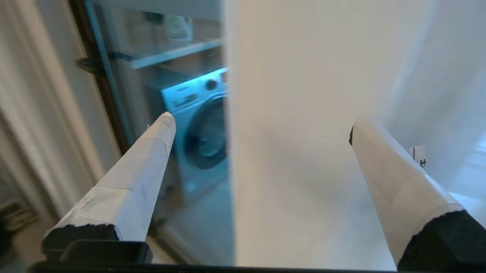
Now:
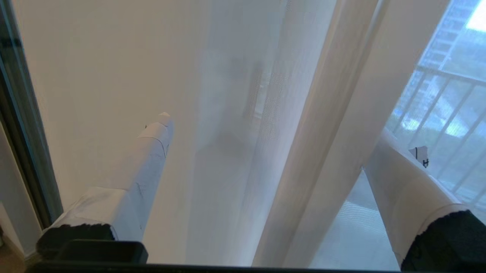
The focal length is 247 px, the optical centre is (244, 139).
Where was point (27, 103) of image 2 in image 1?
[131, 106]
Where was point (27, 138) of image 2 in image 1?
[132, 137]
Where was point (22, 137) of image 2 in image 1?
[129, 135]
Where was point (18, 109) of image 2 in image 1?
[125, 111]
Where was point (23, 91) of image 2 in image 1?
[128, 95]
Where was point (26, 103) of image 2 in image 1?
[130, 106]
